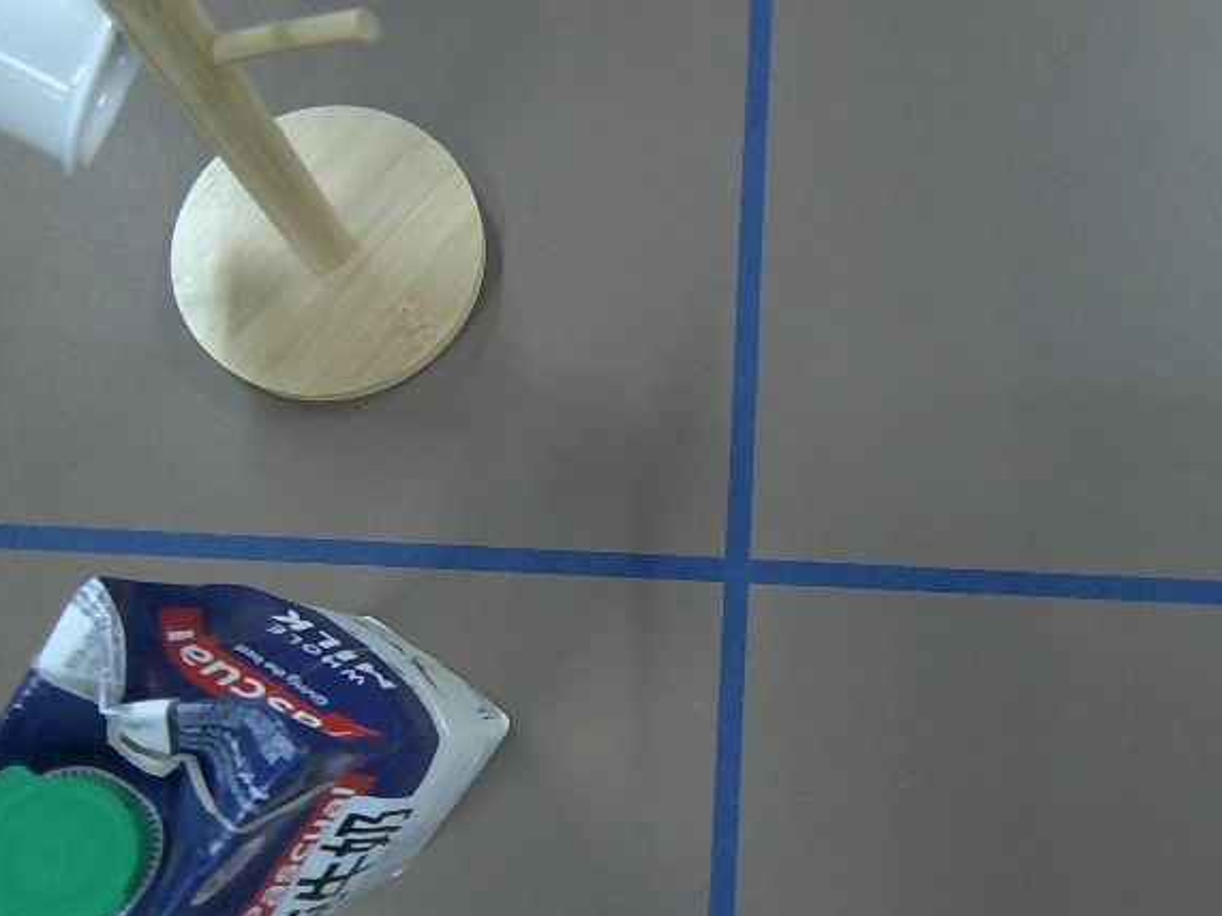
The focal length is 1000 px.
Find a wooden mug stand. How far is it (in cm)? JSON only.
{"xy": [330, 236], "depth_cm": 38.8}
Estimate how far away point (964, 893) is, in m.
0.382
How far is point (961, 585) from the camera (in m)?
0.403
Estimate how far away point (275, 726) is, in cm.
19.3
